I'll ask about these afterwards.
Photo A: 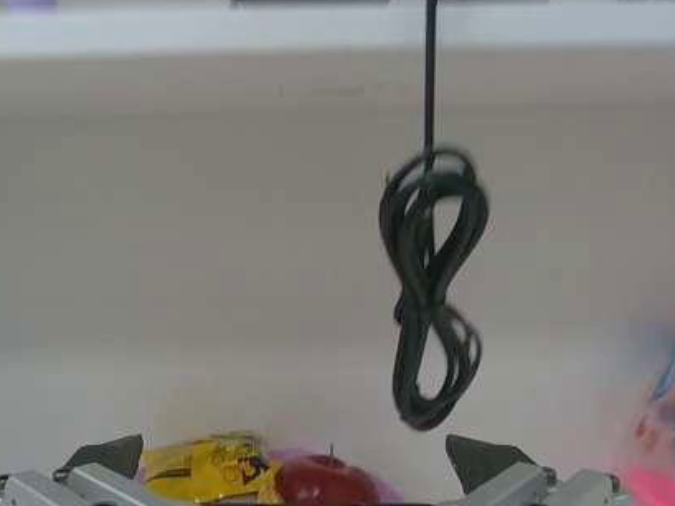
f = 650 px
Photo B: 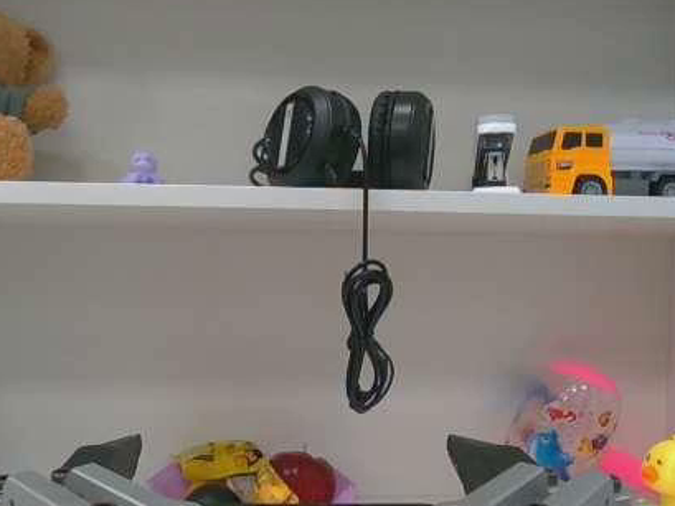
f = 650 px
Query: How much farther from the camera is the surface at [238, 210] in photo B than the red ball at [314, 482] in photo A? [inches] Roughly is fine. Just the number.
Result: 5
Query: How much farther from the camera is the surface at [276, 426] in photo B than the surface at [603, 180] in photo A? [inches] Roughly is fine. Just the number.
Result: 9
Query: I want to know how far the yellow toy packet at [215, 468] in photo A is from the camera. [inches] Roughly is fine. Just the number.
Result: 17
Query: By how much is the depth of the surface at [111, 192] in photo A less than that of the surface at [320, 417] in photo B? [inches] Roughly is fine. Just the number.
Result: 11
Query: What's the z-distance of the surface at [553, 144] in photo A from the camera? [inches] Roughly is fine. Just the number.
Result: 21
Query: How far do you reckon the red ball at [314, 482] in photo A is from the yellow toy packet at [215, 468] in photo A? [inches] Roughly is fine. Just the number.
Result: 3
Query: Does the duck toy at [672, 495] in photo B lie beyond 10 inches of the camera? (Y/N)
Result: Y
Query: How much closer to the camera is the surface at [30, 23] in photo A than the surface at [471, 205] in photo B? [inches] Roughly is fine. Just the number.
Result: 12
